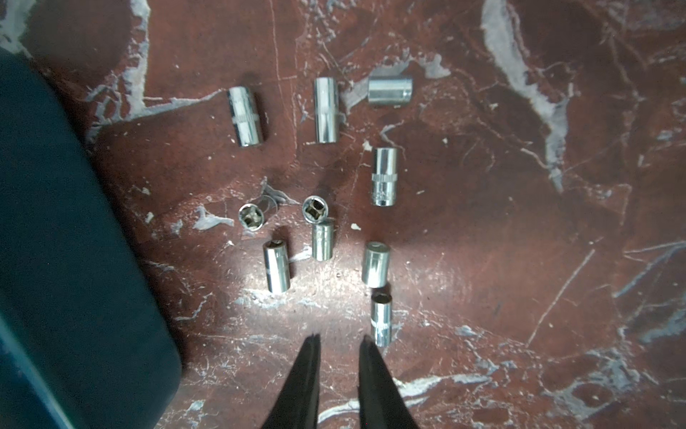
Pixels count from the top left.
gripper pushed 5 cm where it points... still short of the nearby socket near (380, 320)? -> No.
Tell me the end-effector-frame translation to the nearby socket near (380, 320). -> Right: 2.3 cm; down: 2.2 cm; forward: 3.2 cm.
